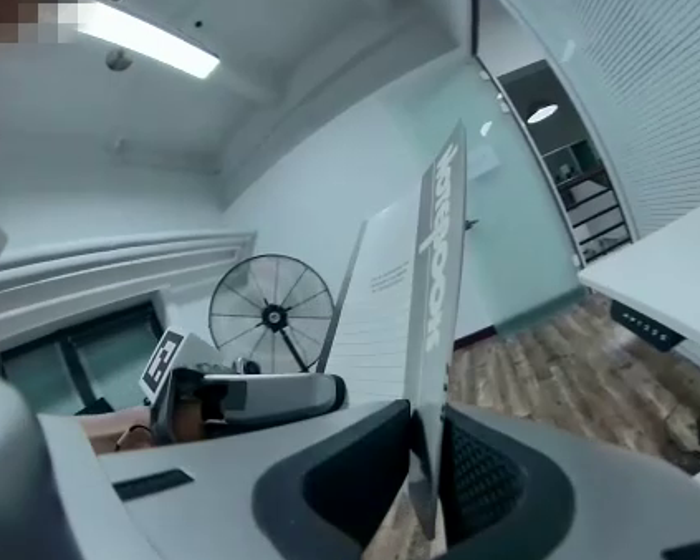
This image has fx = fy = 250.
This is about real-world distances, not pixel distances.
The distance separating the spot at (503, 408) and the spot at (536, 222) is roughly 1.34 m.
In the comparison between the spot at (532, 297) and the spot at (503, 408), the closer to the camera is the spot at (503, 408).
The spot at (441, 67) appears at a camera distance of 1.61 m.
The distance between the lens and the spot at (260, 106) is 2.54 m.
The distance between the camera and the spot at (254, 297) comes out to 1.61 m.
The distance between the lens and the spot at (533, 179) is 1.43 m.
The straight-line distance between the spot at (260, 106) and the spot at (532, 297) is 3.34 m.
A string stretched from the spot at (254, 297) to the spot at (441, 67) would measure 2.26 m.
